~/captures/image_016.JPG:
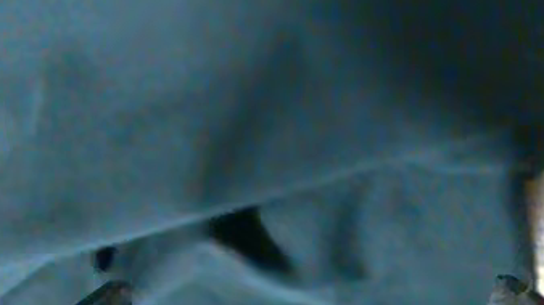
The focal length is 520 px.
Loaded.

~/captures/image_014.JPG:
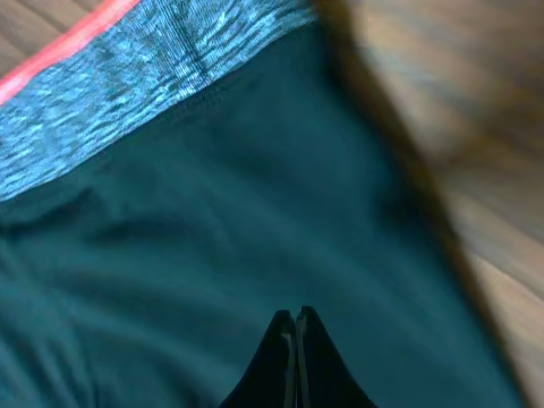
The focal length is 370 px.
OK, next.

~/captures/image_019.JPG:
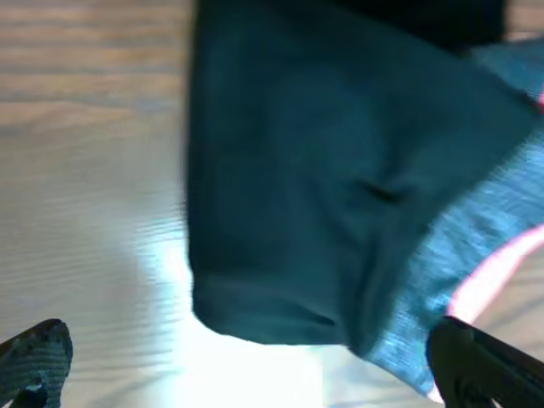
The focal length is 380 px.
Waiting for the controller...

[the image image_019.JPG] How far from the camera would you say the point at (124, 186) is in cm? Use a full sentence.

The point at (124, 186) has a depth from the camera of 22.4 cm.

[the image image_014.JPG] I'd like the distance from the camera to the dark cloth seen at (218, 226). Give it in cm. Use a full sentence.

In camera coordinates, the dark cloth seen at (218, 226) has a depth of 14.8 cm.

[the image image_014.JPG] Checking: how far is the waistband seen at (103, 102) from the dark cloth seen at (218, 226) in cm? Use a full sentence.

As the crow flies, the waistband seen at (103, 102) to the dark cloth seen at (218, 226) is 6.8 cm.

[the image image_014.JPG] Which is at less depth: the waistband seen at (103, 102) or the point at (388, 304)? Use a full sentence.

In the comparison between the waistband seen at (103, 102) and the point at (388, 304), the closer to the camera is the point at (388, 304).

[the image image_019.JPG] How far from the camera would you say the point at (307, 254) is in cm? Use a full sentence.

Along the camera's viewing axis, the point at (307, 254) is 23.8 cm out.

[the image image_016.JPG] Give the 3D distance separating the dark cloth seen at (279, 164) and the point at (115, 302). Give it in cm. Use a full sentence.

The point at (115, 302) lies at a distance from the dark cloth seen at (279, 164) of about 7.3 cm.

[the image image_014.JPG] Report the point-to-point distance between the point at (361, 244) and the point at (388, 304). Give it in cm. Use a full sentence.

The straight-line distance between the point at (361, 244) and the point at (388, 304) is 2.5 cm.

